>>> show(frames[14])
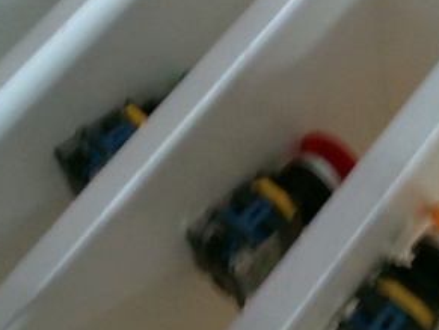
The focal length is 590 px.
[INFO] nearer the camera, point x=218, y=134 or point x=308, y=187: point x=218, y=134
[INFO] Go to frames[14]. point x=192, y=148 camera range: 20.0 centimeters
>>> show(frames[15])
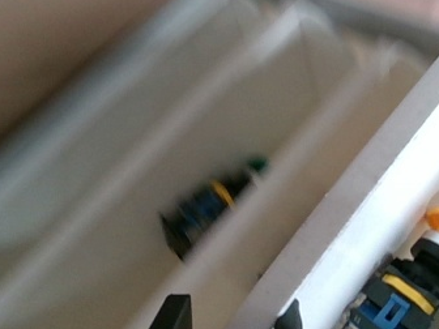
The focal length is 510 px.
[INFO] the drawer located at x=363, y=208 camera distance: 15.4 centimeters
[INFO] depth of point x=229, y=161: 31.7 centimeters
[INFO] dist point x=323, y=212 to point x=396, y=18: 15.3 centimeters
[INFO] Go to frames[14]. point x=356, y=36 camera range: 24.3 centimeters
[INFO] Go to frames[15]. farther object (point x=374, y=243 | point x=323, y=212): point x=374, y=243
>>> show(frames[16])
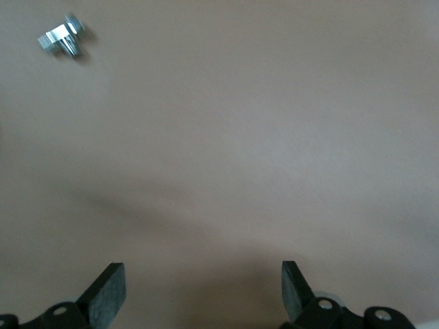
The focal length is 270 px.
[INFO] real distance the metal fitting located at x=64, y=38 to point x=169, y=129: 17.4 centimeters
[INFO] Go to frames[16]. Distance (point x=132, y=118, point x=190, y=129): 8.1 centimeters
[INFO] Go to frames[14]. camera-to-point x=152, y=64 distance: 26.2 centimeters
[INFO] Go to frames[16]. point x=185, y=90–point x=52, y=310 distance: 31.4 centimeters
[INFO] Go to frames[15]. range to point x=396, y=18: 26.0 centimeters
